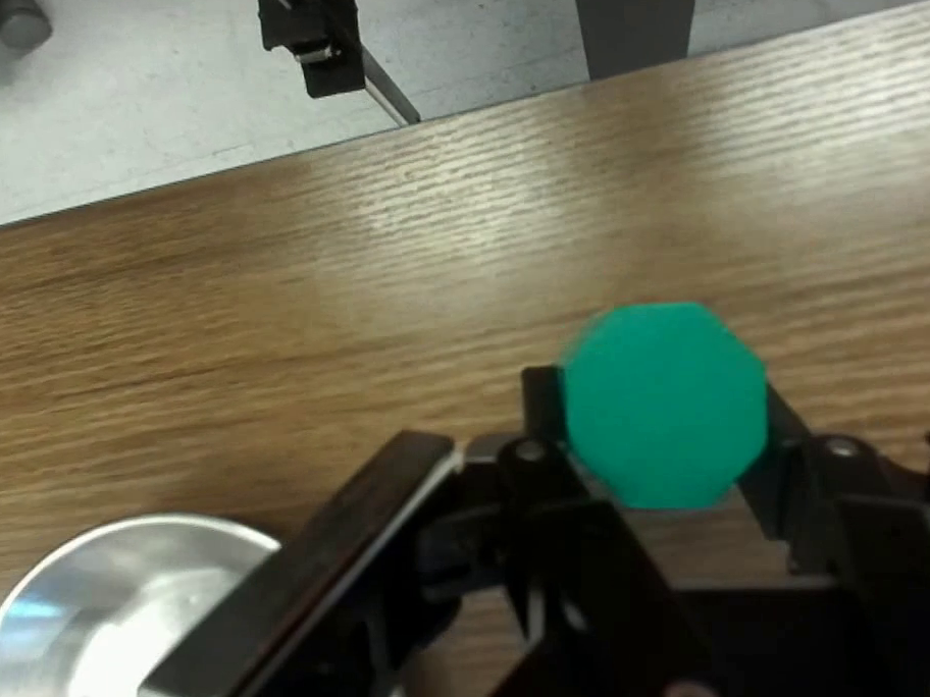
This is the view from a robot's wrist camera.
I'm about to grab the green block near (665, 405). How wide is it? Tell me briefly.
Side to side, the width of the green block near (665, 405) is about 0.037 m.
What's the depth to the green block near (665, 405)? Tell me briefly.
The distance between the lens and the green block near (665, 405) is 0.138 m.
